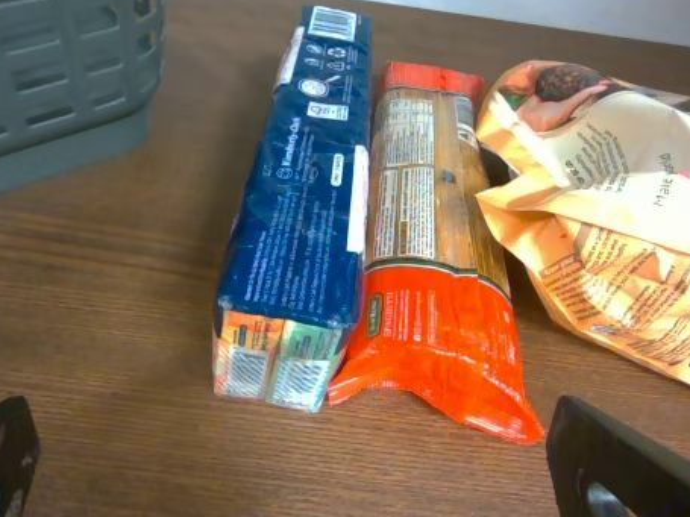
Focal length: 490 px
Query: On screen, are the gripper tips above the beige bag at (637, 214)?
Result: no
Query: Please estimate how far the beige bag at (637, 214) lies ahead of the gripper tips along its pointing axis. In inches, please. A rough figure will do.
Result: 5
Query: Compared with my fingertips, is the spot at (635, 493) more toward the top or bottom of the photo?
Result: bottom
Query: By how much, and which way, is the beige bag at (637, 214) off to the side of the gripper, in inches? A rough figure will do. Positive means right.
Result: +6
